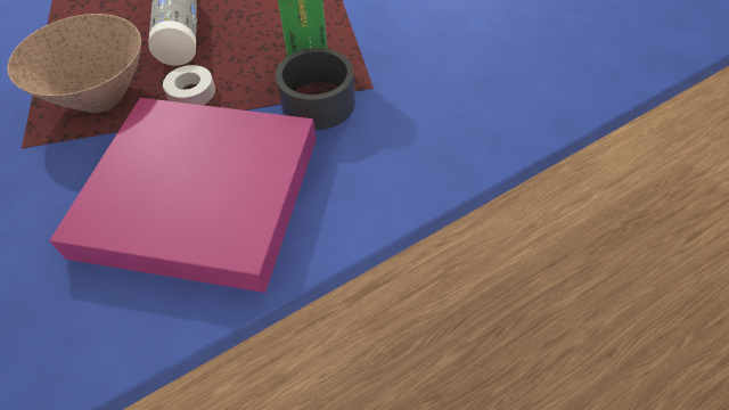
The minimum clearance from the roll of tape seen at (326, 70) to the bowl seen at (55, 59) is 6 in.
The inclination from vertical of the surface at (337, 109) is 0°.
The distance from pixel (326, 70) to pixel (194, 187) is 9 in.
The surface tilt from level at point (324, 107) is 90°.
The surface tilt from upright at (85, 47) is 34°.
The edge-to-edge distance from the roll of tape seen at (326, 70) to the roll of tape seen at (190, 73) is 3 in.
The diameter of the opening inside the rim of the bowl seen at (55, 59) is 6 in.
